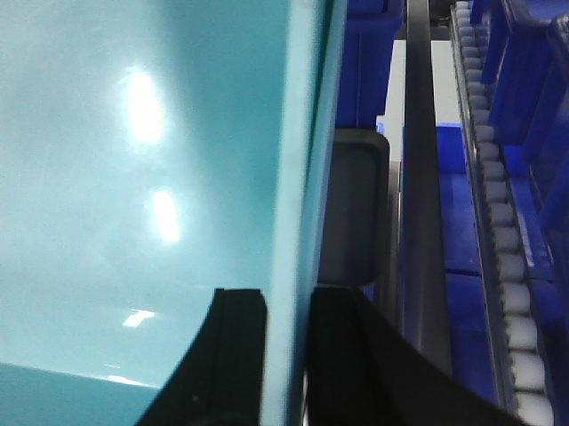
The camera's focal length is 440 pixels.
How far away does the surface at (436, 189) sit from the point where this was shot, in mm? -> About 477mm from the camera.
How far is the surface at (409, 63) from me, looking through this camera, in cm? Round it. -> Around 61cm.
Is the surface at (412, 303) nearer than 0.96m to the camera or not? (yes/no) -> Yes
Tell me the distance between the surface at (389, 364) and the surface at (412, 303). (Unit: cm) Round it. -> My estimate is 35cm.
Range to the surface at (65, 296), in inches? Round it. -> Around 9in.
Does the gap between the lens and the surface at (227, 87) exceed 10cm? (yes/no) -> Yes
